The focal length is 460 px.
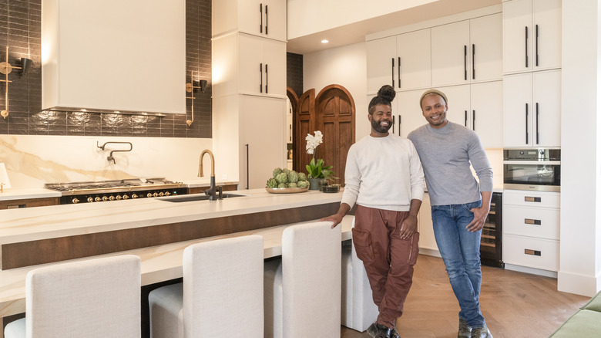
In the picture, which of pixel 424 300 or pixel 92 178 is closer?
pixel 424 300

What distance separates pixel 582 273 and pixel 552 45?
208 centimetres

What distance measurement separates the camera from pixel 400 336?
3.05 m

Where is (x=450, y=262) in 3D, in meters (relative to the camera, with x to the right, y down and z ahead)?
(0.93, 0.58, 2.85)

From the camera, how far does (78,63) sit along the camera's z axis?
4.43m

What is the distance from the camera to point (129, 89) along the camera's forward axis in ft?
15.8

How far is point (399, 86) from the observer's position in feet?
18.8

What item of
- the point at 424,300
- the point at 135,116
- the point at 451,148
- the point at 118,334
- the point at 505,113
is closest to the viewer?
the point at 118,334

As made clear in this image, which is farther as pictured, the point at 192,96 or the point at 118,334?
the point at 192,96

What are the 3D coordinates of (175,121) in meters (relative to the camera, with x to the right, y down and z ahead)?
(-1.59, -0.60, 5.80)

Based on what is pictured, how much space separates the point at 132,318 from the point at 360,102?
5.17 meters

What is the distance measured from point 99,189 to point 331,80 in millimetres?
3779

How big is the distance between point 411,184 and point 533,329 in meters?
1.40

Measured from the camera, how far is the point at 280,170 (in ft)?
13.1

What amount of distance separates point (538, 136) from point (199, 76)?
13.3 feet

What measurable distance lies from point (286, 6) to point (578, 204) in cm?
430

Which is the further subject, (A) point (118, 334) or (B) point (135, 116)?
(B) point (135, 116)

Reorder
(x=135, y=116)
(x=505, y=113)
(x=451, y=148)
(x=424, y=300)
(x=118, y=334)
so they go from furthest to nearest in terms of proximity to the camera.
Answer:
(x=135, y=116), (x=505, y=113), (x=424, y=300), (x=451, y=148), (x=118, y=334)

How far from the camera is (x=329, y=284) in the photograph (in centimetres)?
267

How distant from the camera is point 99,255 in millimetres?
2408

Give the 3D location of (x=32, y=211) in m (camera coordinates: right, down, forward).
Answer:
(-1.65, 0.26, 2.82)

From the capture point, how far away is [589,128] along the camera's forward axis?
3.84 metres

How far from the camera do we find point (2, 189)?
13.8 ft
